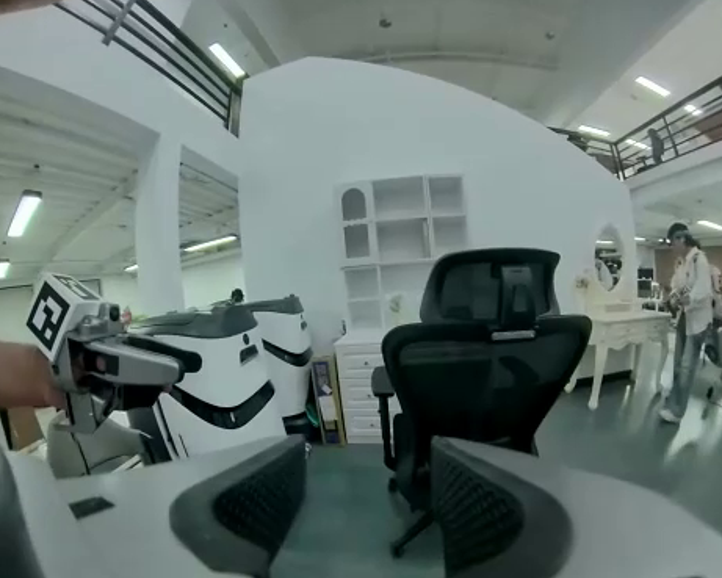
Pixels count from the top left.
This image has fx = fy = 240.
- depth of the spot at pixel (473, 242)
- 1.79m
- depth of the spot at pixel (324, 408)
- 1.49m
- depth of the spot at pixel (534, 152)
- 1.72m
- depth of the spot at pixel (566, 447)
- 1.03m
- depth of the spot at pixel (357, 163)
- 1.98m
